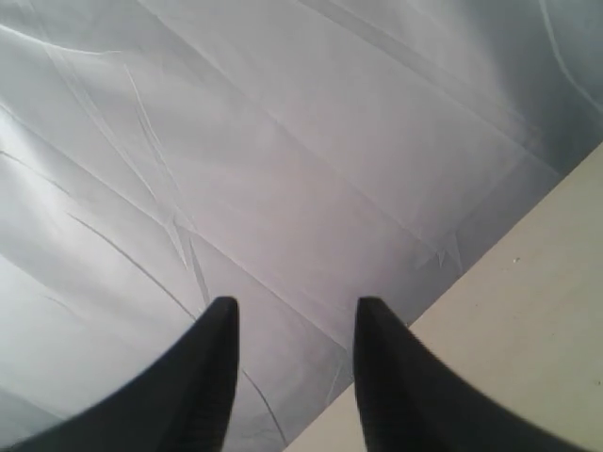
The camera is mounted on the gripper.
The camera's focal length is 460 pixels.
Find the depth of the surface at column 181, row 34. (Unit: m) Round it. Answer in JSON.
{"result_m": 0.74}
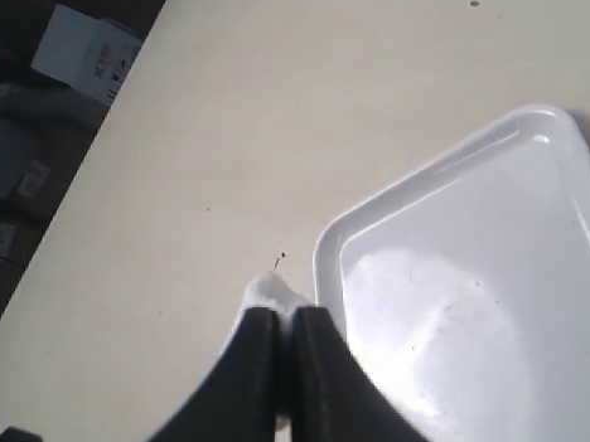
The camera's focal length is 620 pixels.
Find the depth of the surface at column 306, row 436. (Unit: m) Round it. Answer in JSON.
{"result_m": 0.08}
